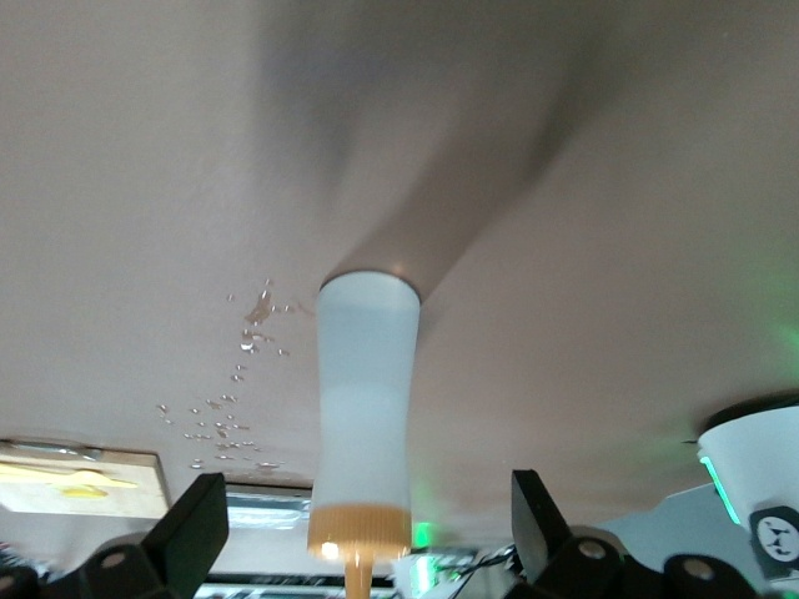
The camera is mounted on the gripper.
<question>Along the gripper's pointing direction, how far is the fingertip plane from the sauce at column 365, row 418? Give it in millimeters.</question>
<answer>96</answer>
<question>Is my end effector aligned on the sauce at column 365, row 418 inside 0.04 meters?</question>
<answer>yes</answer>
